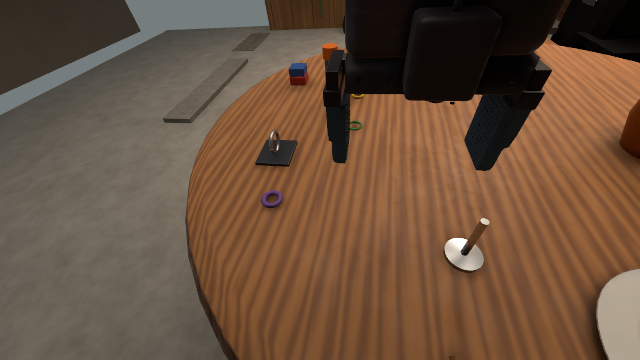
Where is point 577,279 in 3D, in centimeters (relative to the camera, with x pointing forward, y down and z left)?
(33.8, 13.5, -34.8)

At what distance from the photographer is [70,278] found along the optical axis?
138.5 cm

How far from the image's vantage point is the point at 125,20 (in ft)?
16.595

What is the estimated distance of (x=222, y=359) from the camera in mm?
1064

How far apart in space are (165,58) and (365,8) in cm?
494.8

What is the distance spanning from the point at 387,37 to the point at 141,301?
1628mm

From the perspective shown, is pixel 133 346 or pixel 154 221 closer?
pixel 133 346

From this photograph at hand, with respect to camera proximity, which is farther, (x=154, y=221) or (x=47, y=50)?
(x=47, y=50)

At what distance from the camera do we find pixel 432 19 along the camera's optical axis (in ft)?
0.328

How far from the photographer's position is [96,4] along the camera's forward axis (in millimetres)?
4508

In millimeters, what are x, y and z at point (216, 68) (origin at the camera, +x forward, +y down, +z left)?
(3497, -1561, 1449)

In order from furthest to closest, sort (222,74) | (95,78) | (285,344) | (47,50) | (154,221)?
1. (47,50)
2. (95,78)
3. (222,74)
4. (154,221)
5. (285,344)

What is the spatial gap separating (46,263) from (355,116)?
198.8 cm

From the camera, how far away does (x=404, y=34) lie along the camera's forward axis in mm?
122

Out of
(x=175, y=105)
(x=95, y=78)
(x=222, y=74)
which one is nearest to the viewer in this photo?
(x=175, y=105)

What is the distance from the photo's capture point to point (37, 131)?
2.598 metres

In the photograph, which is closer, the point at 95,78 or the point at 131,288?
the point at 131,288

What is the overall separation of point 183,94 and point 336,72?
3.399m

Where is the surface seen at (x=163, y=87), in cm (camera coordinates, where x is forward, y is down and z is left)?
(316.4, -117.2, 198.3)

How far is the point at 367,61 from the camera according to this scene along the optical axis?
5.29 inches

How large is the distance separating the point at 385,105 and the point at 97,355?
62.48 inches

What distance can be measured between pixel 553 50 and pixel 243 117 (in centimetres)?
108.6

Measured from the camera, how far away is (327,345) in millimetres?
306
